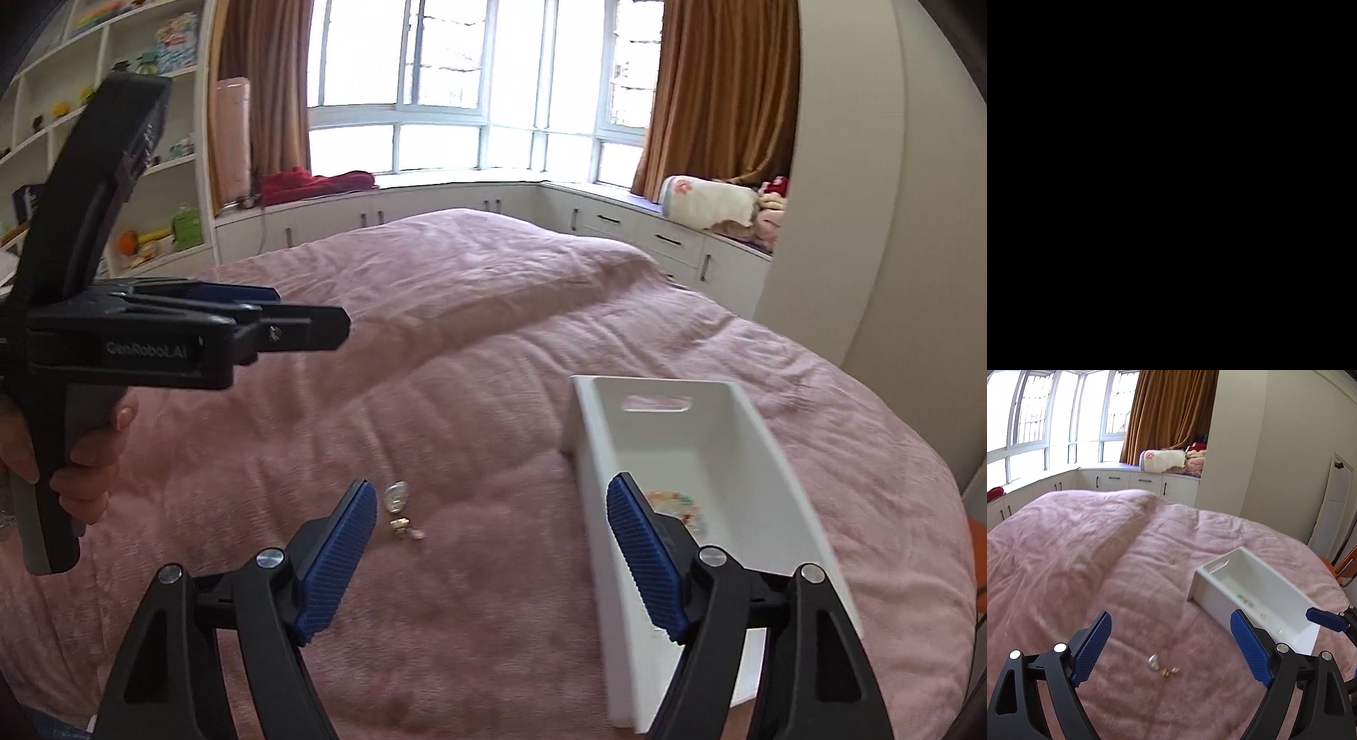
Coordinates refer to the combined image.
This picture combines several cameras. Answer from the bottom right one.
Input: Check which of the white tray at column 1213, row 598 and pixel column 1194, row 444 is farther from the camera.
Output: Pixel column 1194, row 444 is farther.
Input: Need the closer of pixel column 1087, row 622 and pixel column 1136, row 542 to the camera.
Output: Pretty sure it's pixel column 1087, row 622.
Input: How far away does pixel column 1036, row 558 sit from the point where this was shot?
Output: Estimated at 16.3 inches.
